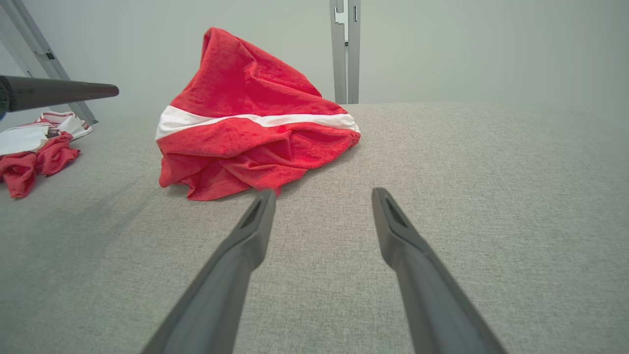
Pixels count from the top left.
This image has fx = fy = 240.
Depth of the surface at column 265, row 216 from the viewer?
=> about 94mm
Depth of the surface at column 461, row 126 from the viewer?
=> about 351mm
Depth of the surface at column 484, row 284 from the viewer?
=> about 179mm
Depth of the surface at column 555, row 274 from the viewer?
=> about 179mm
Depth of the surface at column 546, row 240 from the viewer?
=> about 199mm
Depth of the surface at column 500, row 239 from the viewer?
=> about 204mm
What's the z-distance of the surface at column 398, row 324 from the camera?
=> about 167mm
